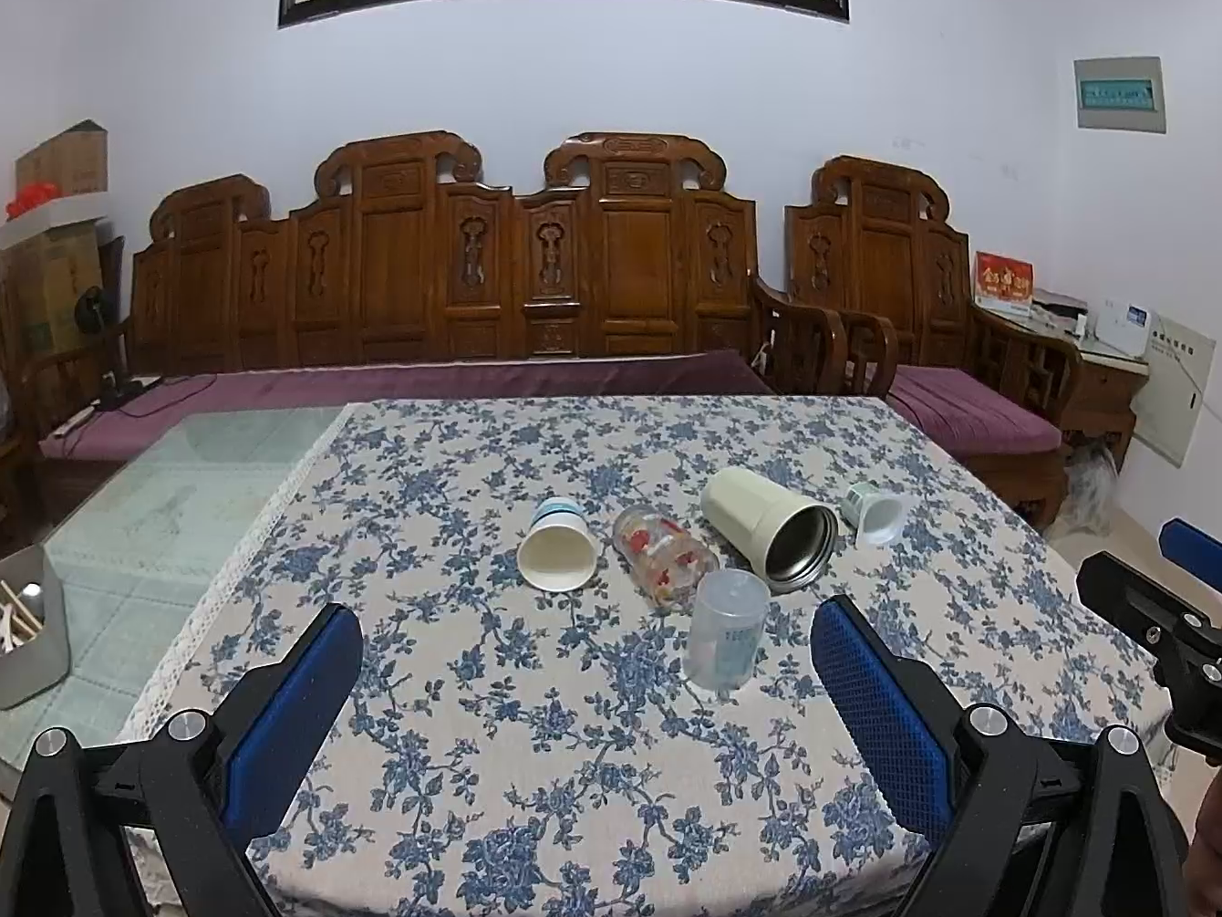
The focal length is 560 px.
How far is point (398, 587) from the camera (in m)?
0.507
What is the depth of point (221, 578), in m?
0.492
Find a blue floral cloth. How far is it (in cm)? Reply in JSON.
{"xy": [525, 787], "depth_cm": 32.0}
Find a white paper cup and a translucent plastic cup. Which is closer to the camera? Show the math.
White paper cup: at (555, 553), depth: about 50.0 cm
Translucent plastic cup: at (733, 602), depth: about 37.7 cm
Depths: 37.7 < 50.0
Closer: translucent plastic cup
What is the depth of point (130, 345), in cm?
149.0
